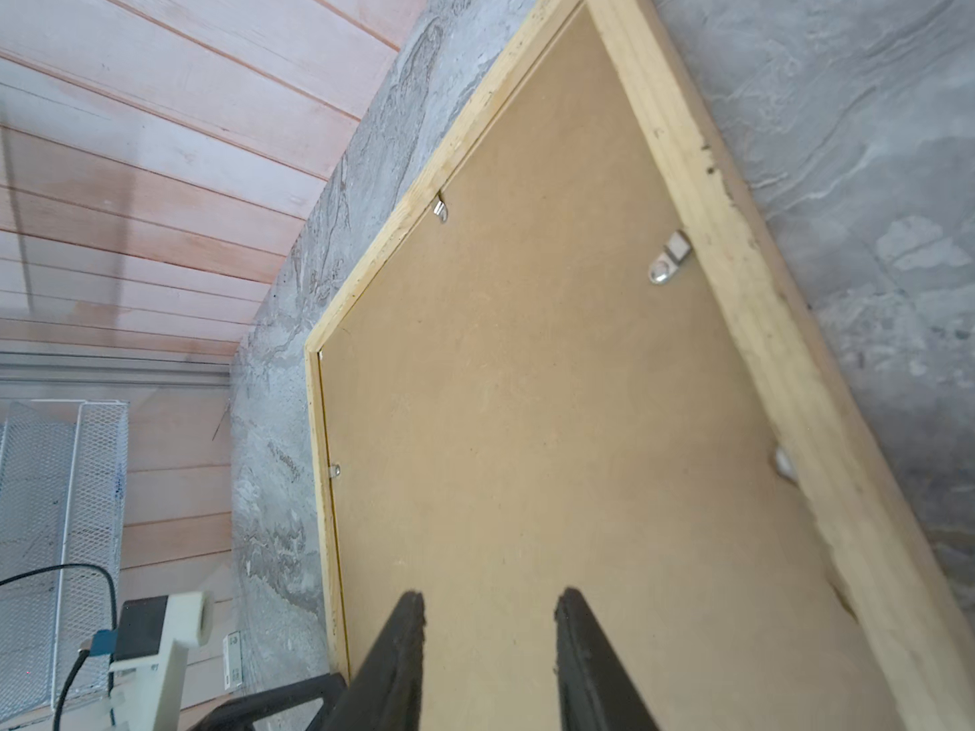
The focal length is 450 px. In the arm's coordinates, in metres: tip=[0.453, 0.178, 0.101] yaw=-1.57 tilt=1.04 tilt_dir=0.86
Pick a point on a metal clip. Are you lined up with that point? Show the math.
Metal clip: at (664, 268)
Going straight down, the gripper lands at: (678, 548)
Offset right in the image ≈ 0.002 m
Offset up in the image ≈ 0.086 m
Image right, in the arm's axes = (cos(yaw), sin(yaw)) = (cos(-1.57), sin(-1.57)) = (0.001, -1.000)
Image up, in the arm's axes = (-sin(yaw), cos(yaw)) = (1.000, 0.001)
Move = offset right × image right + offset up × image up = 0.002 × (0.001, -1.000) + 0.086 × (1.000, 0.001) = (0.086, -0.002) m
Target = tip + move = (0.453, 0.178) + (0.086, -0.002) = (0.539, 0.176) m
Length of the move = √(0.086² + (-0.002)²) = 0.086 m
Lined up (within 0.02 m)? 0.086 ≥ 0.02, so no
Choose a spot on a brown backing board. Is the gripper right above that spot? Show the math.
Brown backing board: at (552, 438)
Going straight down, the gripper lands at: (678, 548)
Offset right in the image ≈ -0.052 m
Offset up in the image ≈ 0.032 m
Image right, in the arm's axes = (cos(yaw), sin(yaw)) = (cos(-1.57), sin(-1.57)) = (0.001, -1.000)
Image up, in the arm's axes = (-sin(yaw), cos(yaw)) = (1.000, 0.001)
Move = offset right × image right + offset up × image up = -0.052 × (0.001, -1.000) + 0.032 × (1.000, 0.001) = (0.032, 0.052) m
Target = tip + move = (0.453, 0.178) + (0.032, 0.052) = (0.485, 0.230) m
Length of the move = √(0.032² + 0.052²) = 0.061 m
Lined up (within 0.02 m)? 0.061 ≥ 0.02, so no
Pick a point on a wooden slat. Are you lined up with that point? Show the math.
Wooden slat: at (142, 63)
Going straight down, the gripper lands at: (678, 548)
Offset right in the image ≈ -0.298 m
Offset up in the image ≈ 0.273 m
Image right, in the arm's axes = (cos(yaw), sin(yaw)) = (cos(-1.57), sin(-1.57)) = (0.001, -1.000)
Image up, in the arm's axes = (-sin(yaw), cos(yaw)) = (1.000, 0.001)
Move = offset right × image right + offset up × image up = -0.298 × (0.001, -1.000) + 0.273 × (1.000, 0.001) = (0.273, 0.298) m
Target = tip + move = (0.453, 0.178) + (0.273, 0.298) = (0.726, 0.476) m
Length of the move = √(0.273² + 0.298²) = 0.404 m
Lined up (within 0.02 m)? 0.404 ≥ 0.02, so no
